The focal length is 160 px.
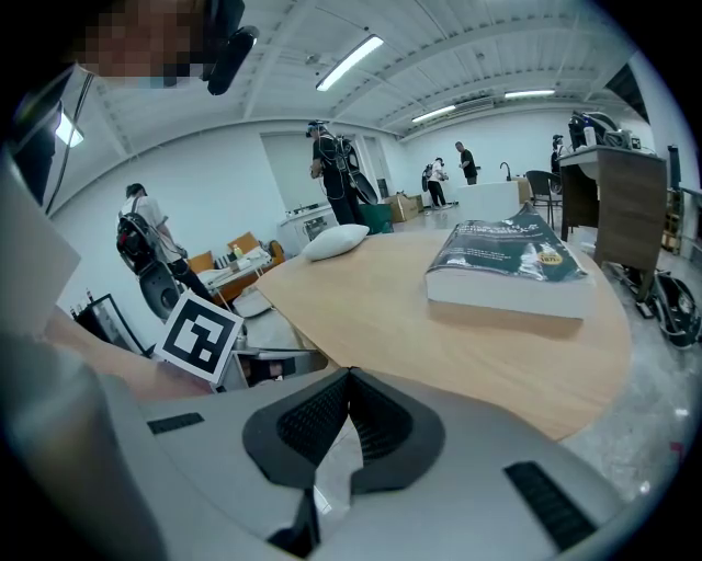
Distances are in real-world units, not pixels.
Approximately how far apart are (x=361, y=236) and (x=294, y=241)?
2125mm

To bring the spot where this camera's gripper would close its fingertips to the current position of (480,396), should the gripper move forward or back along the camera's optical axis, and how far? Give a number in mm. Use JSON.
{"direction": "back", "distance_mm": 20}

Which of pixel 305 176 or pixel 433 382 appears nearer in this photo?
pixel 433 382

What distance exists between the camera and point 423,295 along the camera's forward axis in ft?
0.70

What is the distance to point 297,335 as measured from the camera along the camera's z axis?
809 millimetres

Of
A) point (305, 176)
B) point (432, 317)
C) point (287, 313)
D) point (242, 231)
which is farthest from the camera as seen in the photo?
point (305, 176)

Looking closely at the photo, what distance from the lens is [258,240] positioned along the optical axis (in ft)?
7.84

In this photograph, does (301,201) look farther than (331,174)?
Yes

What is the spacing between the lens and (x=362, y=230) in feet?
2.00

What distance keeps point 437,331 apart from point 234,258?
276.1cm

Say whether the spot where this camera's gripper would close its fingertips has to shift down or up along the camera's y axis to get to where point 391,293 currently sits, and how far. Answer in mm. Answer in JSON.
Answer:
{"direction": "up", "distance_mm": 46}

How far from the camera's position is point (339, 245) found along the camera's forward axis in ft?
1.68

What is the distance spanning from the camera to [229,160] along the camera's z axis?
73.84 inches

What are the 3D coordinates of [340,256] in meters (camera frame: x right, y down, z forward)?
(-0.035, -0.100, 0.524)

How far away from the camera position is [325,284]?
35.9cm

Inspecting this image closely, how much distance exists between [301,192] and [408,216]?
2.60m

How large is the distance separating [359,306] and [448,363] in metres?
0.14

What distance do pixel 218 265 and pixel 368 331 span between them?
104.85 inches

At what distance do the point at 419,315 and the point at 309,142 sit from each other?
4.07m

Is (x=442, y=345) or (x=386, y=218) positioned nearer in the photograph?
(x=442, y=345)

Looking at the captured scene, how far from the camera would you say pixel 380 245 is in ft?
1.66

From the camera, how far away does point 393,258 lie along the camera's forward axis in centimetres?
37.5

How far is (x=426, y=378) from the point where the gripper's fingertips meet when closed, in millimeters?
70

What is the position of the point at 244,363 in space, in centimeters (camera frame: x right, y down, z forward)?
(-11.9, 8.3, 15.7)

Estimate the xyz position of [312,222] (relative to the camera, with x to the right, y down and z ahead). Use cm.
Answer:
(-68.8, -114.4, 275.6)

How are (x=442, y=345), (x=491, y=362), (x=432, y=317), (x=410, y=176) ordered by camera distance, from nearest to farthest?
1. (x=491, y=362)
2. (x=442, y=345)
3. (x=432, y=317)
4. (x=410, y=176)

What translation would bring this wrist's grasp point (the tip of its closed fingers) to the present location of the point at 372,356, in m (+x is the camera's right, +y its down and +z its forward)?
(0.027, 0.013, 0.047)
